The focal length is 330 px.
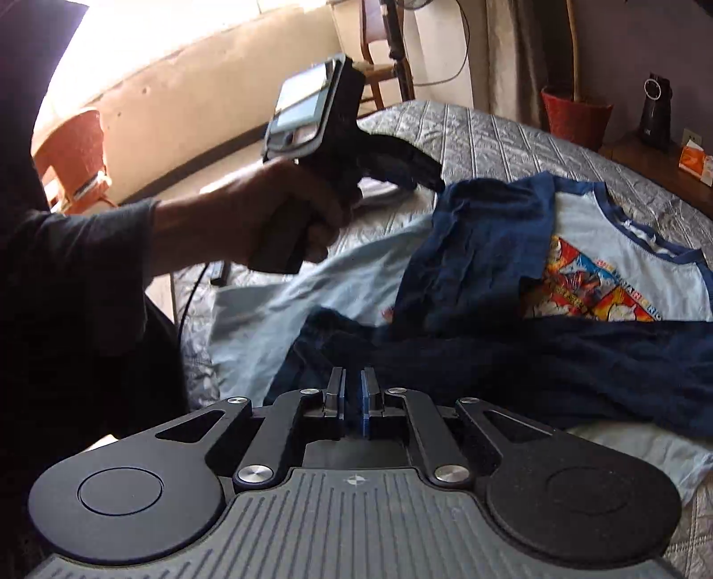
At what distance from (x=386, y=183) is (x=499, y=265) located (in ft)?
0.638

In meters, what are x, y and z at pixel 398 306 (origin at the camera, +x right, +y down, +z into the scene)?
(0.035, 0.005, 0.271)

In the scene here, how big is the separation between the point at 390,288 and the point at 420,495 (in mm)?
251

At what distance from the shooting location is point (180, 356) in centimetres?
31.0

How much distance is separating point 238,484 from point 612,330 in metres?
0.276

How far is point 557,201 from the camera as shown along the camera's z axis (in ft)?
1.098

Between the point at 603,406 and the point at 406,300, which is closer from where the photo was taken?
the point at 603,406

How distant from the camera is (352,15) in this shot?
1.378 m

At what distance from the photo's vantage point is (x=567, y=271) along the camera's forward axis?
26.2cm

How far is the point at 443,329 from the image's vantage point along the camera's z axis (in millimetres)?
246

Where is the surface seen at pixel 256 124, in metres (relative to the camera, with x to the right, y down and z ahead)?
(-0.684, -1.214, 2.009)

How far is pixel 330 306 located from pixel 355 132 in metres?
0.150

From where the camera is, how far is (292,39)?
1.701 meters

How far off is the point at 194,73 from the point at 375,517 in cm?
237.6

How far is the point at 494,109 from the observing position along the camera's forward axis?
3.361 feet

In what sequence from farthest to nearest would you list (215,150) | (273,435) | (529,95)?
(215,150) → (529,95) → (273,435)

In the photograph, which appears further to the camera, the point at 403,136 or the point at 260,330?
the point at 403,136

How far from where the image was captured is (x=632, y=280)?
0.234 m

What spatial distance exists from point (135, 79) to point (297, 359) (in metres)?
2.299

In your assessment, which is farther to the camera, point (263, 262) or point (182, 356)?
point (182, 356)

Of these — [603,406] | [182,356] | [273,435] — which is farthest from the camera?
[182,356]

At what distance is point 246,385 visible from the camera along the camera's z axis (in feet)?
0.839

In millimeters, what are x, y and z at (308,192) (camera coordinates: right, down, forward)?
(-34, -78, 233)
